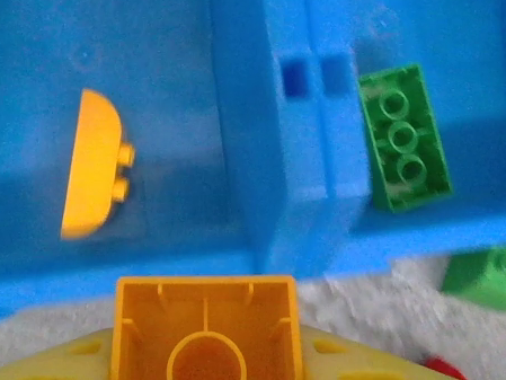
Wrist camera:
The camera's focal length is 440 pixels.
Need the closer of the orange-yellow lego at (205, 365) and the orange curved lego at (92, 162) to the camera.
The orange-yellow lego
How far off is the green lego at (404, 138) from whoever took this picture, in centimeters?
~20.7 cm
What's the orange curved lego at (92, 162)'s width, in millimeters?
~21 mm
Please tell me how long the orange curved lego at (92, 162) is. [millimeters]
~56 mm
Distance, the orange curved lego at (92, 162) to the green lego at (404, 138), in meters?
~0.143 m
